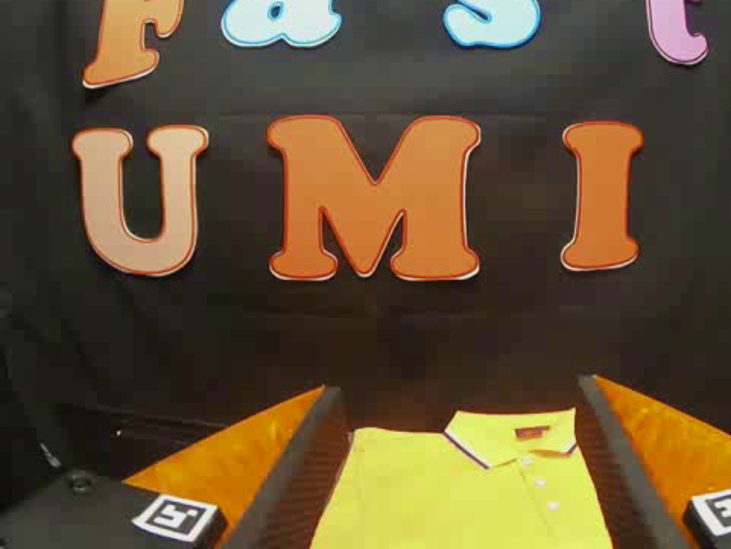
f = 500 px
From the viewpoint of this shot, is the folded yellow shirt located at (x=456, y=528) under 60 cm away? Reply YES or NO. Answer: YES
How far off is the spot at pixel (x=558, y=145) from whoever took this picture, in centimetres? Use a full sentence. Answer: In camera coordinates, the spot at pixel (x=558, y=145) has a depth of 86 cm.
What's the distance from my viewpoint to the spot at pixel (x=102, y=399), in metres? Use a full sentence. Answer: The camera is separated from the spot at pixel (x=102, y=399) by 0.99 m.
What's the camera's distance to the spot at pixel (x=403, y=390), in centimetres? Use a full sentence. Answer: The spot at pixel (x=403, y=390) sits 95 cm from the camera.
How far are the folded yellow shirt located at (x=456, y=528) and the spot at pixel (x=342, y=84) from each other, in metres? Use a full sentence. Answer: The 3D distance between the folded yellow shirt located at (x=456, y=528) and the spot at pixel (x=342, y=84) comes to 0.82 m.
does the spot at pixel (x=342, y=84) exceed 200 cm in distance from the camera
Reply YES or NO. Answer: NO
